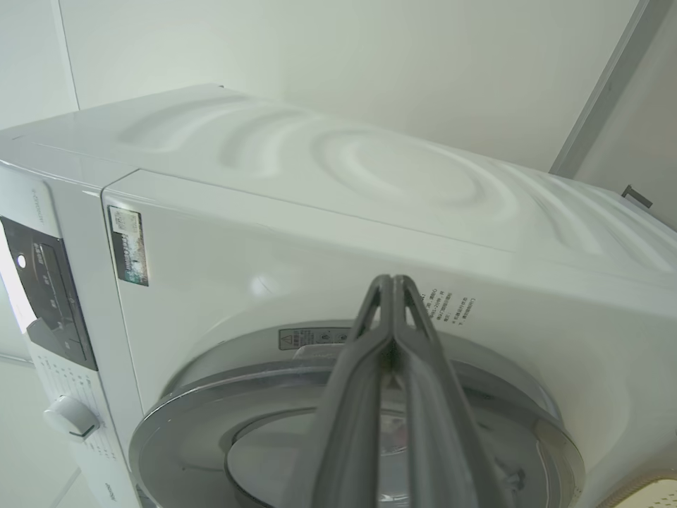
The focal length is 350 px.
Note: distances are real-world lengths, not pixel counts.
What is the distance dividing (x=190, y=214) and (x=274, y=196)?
4.8cm

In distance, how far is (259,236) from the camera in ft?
0.65

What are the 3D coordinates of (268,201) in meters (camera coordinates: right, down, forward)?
(-0.041, -0.032, 0.214)

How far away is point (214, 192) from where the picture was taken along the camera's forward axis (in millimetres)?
215

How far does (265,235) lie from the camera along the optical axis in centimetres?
19.6

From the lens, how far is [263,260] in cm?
20.3

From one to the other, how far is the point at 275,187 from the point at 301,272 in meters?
0.06

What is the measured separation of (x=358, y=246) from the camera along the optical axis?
7.62 inches

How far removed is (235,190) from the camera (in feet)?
0.73

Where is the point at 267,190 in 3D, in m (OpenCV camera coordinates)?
(-0.044, -0.040, 0.225)

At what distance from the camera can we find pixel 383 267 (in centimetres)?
19.5

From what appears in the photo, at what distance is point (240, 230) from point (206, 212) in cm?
2.0

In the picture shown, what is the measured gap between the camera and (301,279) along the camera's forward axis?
20.7 cm

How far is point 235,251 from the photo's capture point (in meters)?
0.20

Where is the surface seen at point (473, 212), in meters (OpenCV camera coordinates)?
(0.104, -0.033, 0.259)
